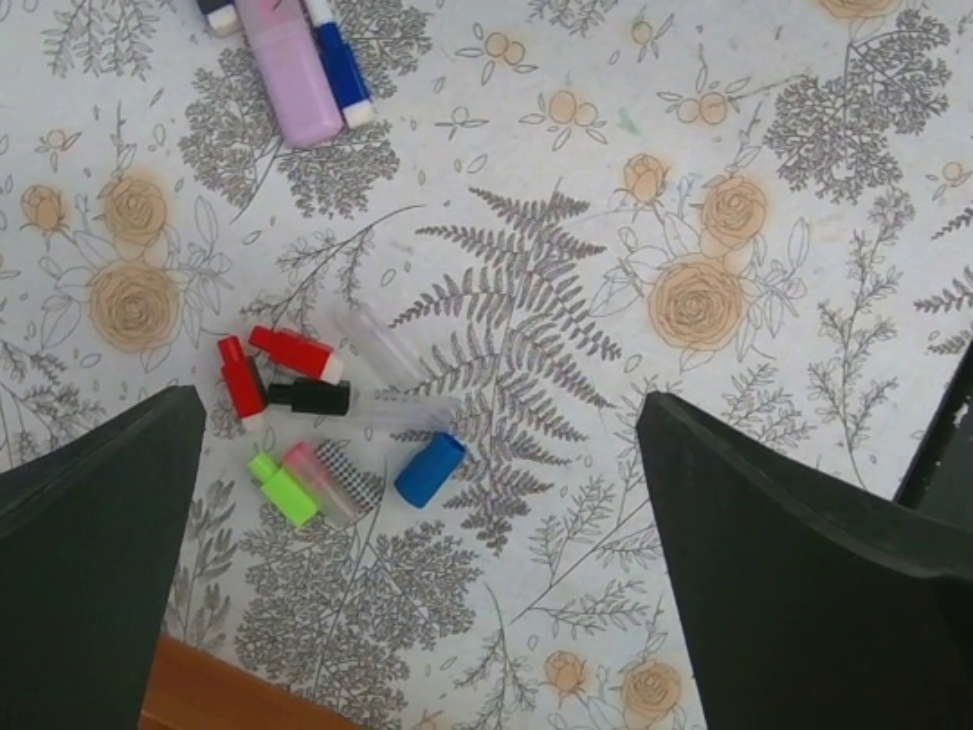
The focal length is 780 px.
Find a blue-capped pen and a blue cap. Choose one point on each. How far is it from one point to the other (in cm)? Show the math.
Blue-capped pen: at (348, 85), depth ≈ 30.4 cm
Blue cap: at (438, 460), depth ≈ 32.1 cm
Offset across the image ≈ 15.5 cm
Depth offset = 32.1 - 30.4 = 1.7 cm
Distance = √(offset across the image² + depth offset²) = √(15.5² + 1.7²) = 15.6 cm
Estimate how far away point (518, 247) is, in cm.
32.2
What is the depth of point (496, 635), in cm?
34.4
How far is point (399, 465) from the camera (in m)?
0.335
